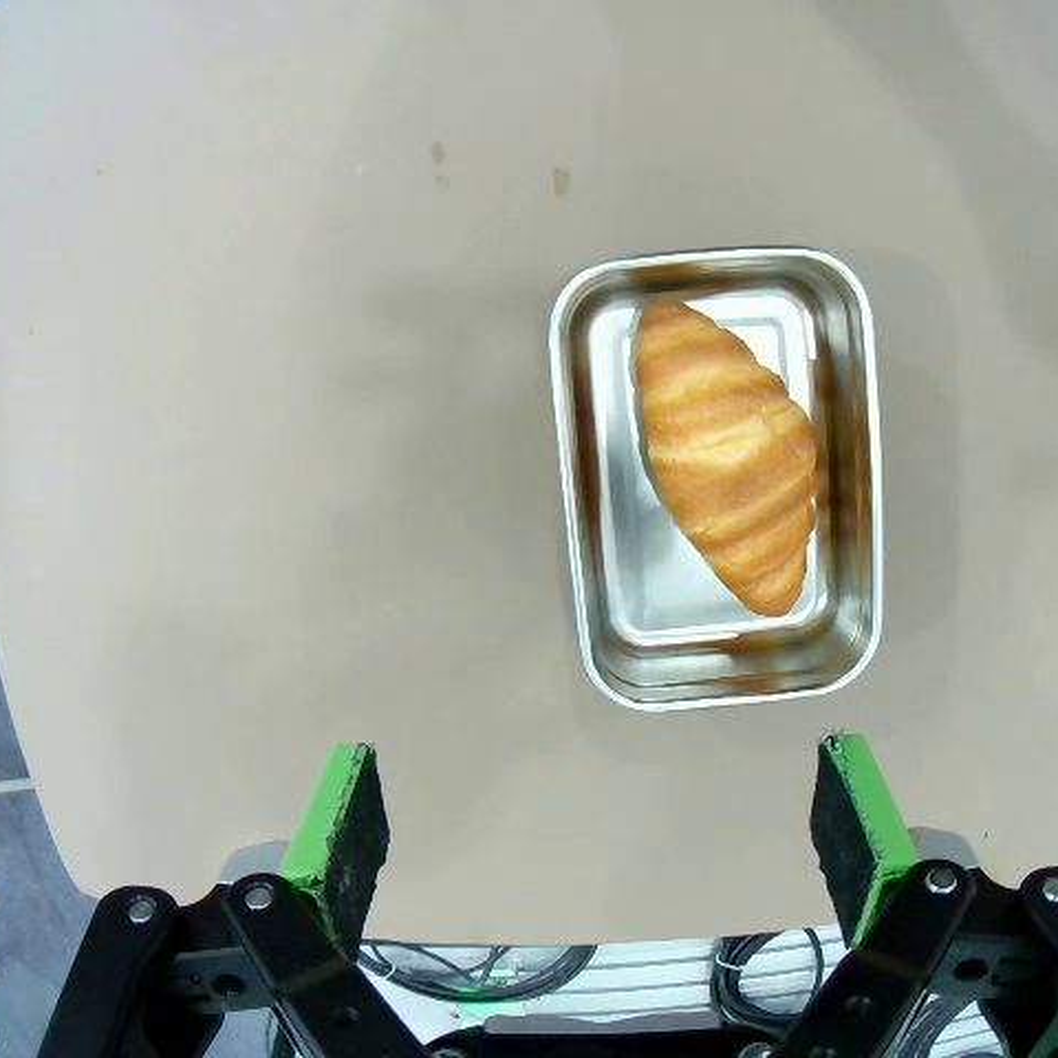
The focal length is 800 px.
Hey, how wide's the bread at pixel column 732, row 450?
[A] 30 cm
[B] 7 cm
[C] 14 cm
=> [B]
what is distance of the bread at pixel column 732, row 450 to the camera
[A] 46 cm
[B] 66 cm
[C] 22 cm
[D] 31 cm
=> [D]
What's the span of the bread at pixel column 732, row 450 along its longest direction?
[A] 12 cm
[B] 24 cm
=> [A]
